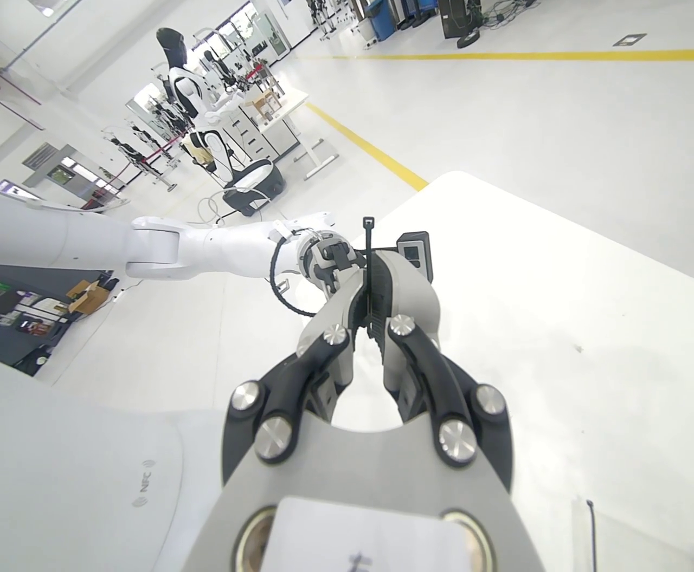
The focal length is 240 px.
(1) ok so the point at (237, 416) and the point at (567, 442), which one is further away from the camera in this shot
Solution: the point at (567, 442)
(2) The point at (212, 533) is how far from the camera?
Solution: 47 mm
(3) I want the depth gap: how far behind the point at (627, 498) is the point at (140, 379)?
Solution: 1811 mm
